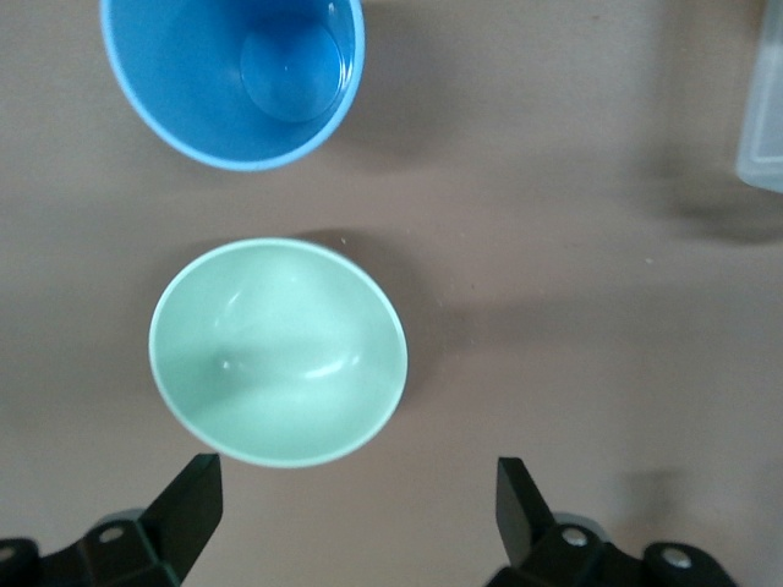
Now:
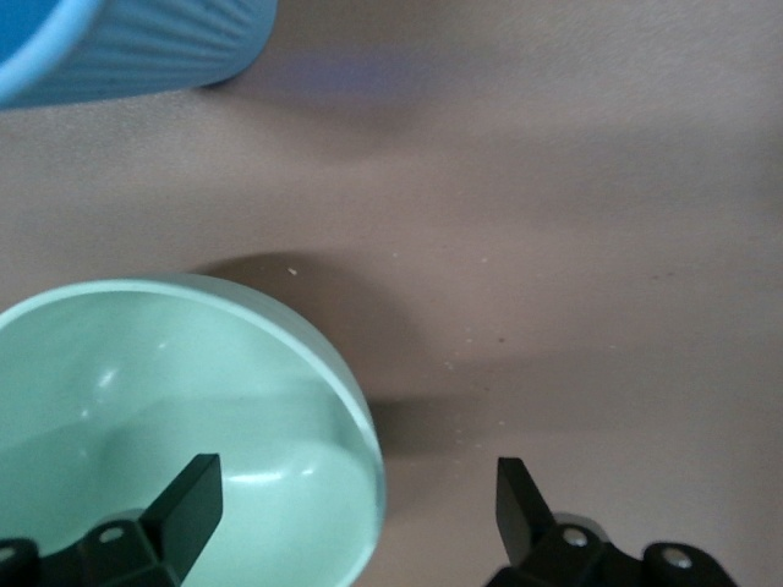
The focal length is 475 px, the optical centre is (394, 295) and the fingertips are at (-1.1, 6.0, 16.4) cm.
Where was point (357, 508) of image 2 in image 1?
[386, 386]
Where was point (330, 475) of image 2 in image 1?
[368, 367]
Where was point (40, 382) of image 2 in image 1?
[197, 305]
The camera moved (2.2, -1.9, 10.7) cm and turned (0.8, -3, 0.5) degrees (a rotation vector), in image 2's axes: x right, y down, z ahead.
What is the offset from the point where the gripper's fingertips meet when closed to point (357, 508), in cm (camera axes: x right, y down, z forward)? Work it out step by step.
Match in image 1: (386, 386)
Lens distortion: small
With the camera's turn undone = (386, 386) rotated by (-0.8, 3, -0.5) degrees = (412, 393)
Shift in y = 393 - 508 = -115 px
Pixels from centre = 393 - 295 = 98 px
Depth = (focal length × move down - pixels from centre × move ahead) / shift = (475 × (-1.9) - 98 × 10.7) / (-115) = (-902.5 - 1048.6) / (-115) = -1951.1 / (-115) = 17.0 cm
Right of the camera = (x - centre x) × depth / focal length = (357 - 394) × 17.0 / 475 = -1.3 cm
Down from the camera = (y - centre y) × depth / focal length = (508 - 295) × 17.0 / 475 = 7.6 cm
Offset = (right, down, depth) - fingertips = (-1.3, 7.6, 17.0) - (-1.1, 6.0, 16.4) = (-0.2, 1.6, 0.6) cm
If I closed now, would that point be between the fingertips? maybe
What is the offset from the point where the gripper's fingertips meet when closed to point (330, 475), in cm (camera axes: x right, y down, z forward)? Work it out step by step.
Match in image 1: (368, 367)
Lens distortion: small
With the camera's turn undone = (368, 367) rotated by (-0.8, 3, -0.5) degrees = (394, 374)
Shift in y = 374 - 475 = -101 px
Pixels from centre = 374 - 295 = 79 px
Depth = (focal length × move down - pixels from centre × move ahead) / shift = (475 × (-1.9) - 79 × 10.7) / (-101) = (-902.5 - 845.3) / (-101) = -1747.8 / (-101) = 17.3 cm
Right of the camera = (x - centre x) × depth / focal length = (330 - 394) × 17.3 / 475 = -2.3 cm
Down from the camera = (y - centre y) × depth / focal length = (475 - 295) × 17.3 / 475 = 6.6 cm
Offset = (right, down, depth) - fingertips = (-2.3, 6.6, 17.3) - (-1.1, 6.0, 16.4) = (-1.2, 0.6, 0.9) cm
If I closed now, would that point be between the fingertips? maybe
